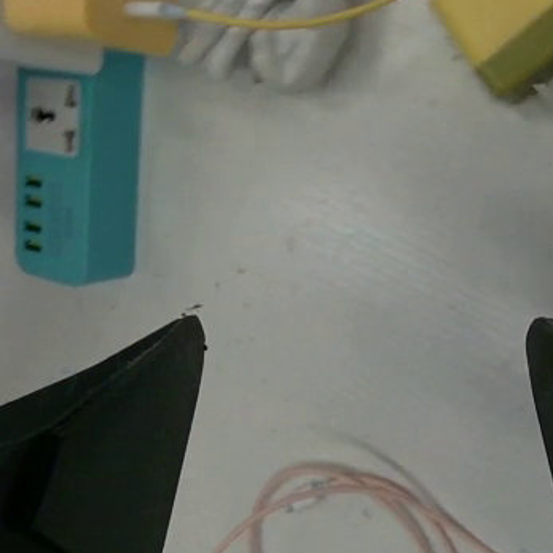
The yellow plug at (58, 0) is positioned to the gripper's left.
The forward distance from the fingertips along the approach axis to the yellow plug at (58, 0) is 5 inches.
